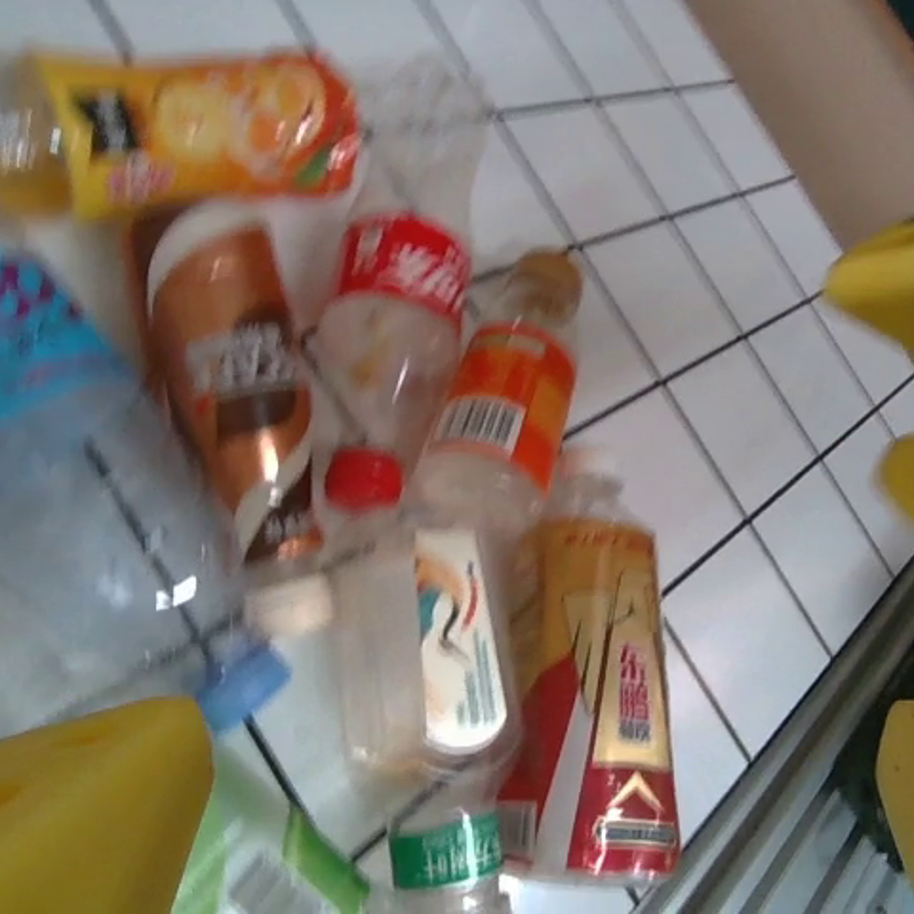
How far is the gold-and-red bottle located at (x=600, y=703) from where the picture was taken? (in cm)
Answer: roughly 28.6 cm
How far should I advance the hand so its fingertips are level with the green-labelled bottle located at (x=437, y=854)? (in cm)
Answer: roughly 9.9 cm
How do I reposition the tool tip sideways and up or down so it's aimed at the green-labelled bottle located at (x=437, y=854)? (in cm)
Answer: left by 3.5 cm; down by 16.0 cm
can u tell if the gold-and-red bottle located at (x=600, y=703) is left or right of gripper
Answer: right
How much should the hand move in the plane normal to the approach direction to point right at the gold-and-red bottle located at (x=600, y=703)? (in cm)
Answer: right by 2.3 cm; down by 13.7 cm
